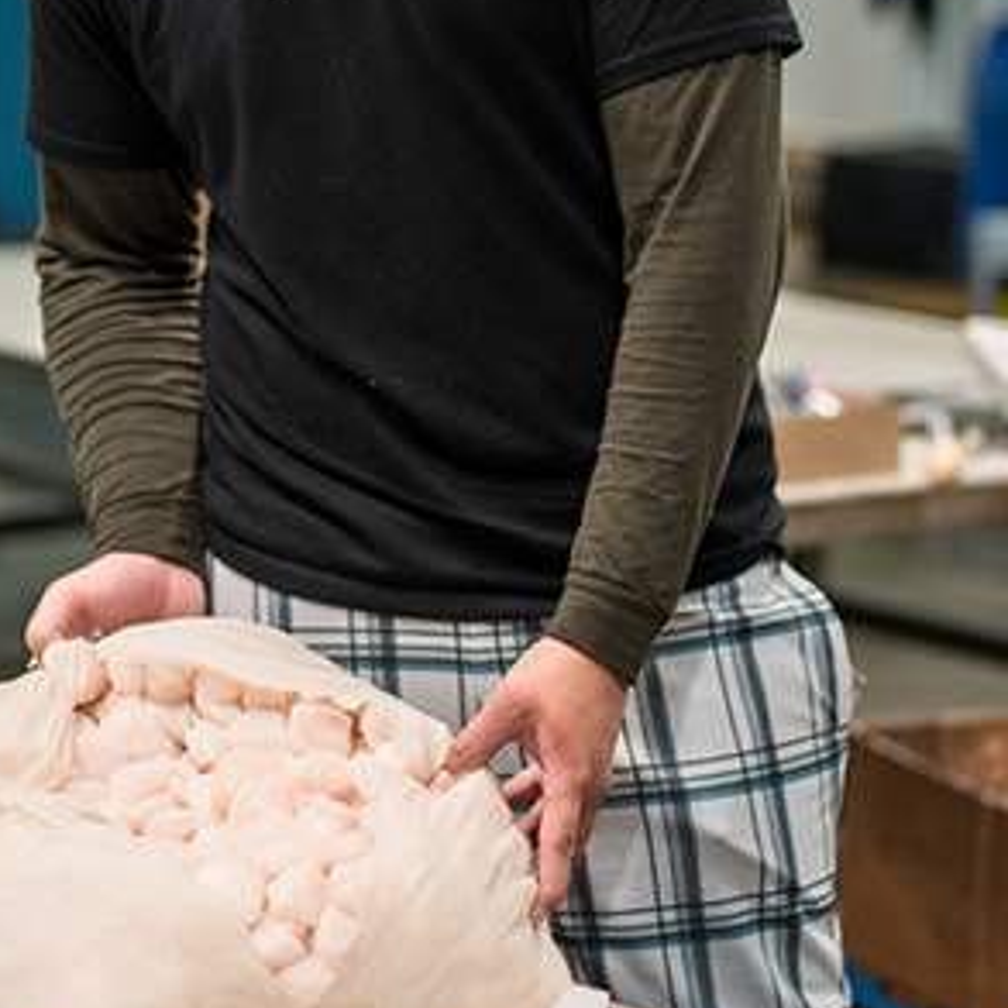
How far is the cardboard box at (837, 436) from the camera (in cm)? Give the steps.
Edge pixels: (776, 447), (899, 434)
Physical size: about 15.5 cm
Size in the image = sqrt((899 - 776)^2 + (447 - 434)^2) = 124 px
Focal length: about 3470 px
Depth = focal length * physical size / size in the image = 3470 * 15.5 / 124 = 433.8 cm
